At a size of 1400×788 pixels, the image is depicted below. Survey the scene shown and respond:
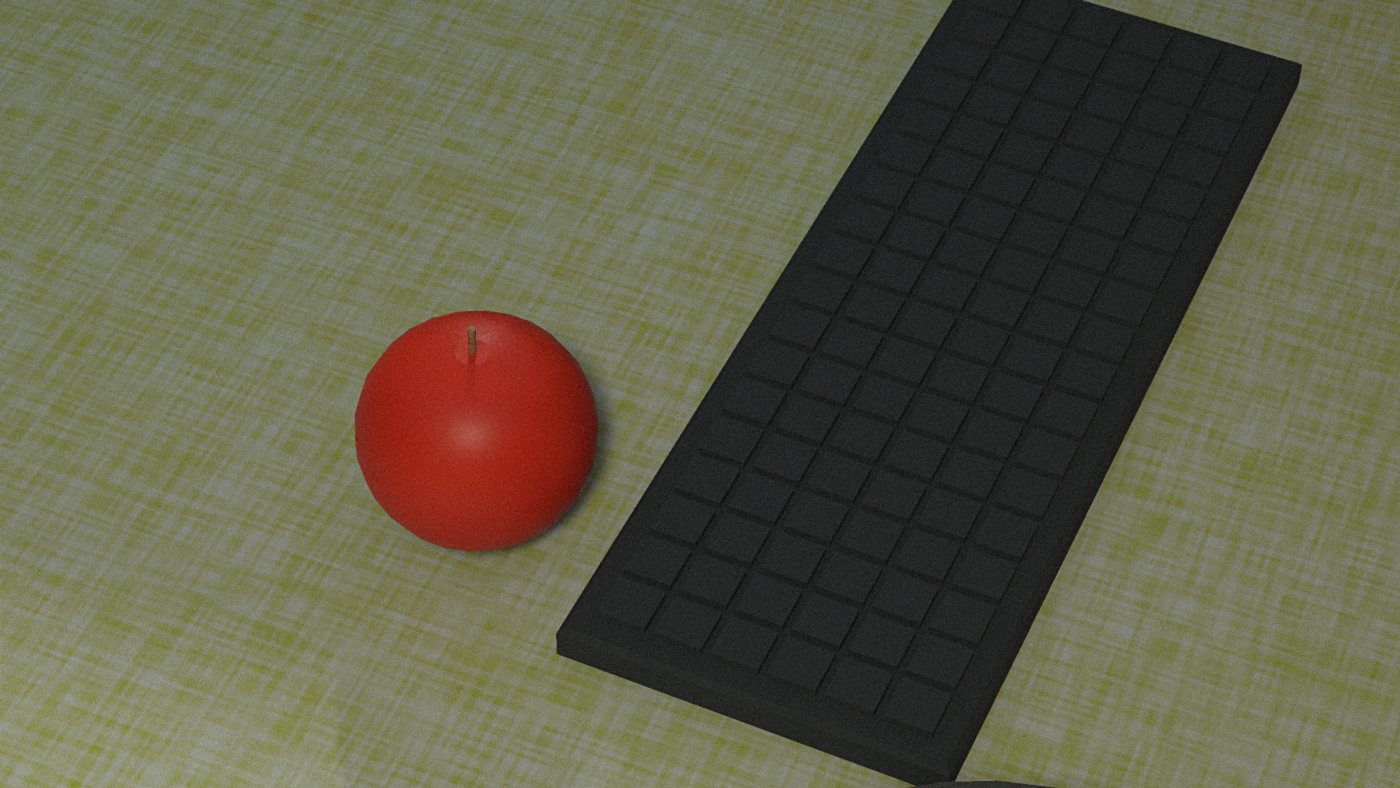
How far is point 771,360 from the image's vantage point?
3.480 ft

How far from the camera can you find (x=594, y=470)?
1.048m

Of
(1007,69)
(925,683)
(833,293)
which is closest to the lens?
(925,683)

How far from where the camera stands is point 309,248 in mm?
1119

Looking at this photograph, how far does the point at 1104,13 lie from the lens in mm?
1192

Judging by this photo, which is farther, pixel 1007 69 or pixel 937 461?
pixel 1007 69

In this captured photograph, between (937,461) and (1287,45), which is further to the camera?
(1287,45)

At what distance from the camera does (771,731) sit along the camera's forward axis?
972mm

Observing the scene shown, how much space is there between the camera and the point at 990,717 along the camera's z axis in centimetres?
98.1

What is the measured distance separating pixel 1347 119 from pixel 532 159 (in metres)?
0.299

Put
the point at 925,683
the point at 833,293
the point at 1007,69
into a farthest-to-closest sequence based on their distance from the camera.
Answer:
1. the point at 1007,69
2. the point at 833,293
3. the point at 925,683

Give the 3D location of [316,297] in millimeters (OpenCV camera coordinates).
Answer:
(-132, -33, 1102)

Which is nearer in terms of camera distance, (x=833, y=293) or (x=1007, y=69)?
(x=833, y=293)

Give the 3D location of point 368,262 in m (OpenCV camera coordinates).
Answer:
(-0.116, -0.046, 1.114)

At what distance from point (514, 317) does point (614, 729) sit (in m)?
0.134

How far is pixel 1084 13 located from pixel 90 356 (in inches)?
15.21

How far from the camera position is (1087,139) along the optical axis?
1138 millimetres

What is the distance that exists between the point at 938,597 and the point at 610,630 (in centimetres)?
10.3

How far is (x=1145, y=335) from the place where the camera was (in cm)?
107.5

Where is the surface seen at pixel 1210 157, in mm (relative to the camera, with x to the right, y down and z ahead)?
(181, -84, 1133)

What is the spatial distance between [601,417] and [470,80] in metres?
0.178

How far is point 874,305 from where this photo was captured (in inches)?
42.49

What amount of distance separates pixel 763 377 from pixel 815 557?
80mm
